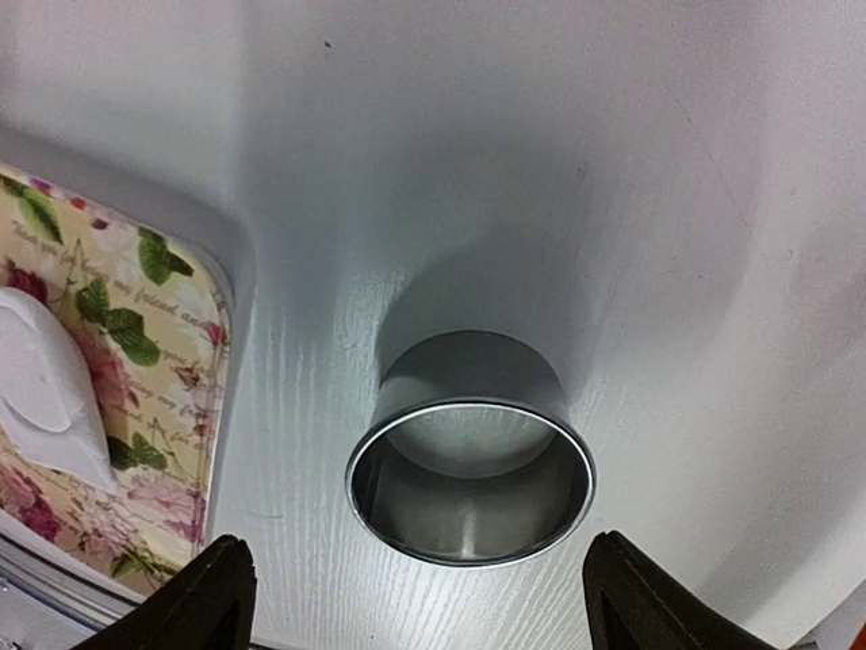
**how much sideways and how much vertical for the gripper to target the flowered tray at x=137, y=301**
0.09 metres to the left / 0.04 metres up.

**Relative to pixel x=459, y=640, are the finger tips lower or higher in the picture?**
Higher.

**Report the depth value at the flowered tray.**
0.12 metres.

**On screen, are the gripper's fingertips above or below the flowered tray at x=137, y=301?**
Below.

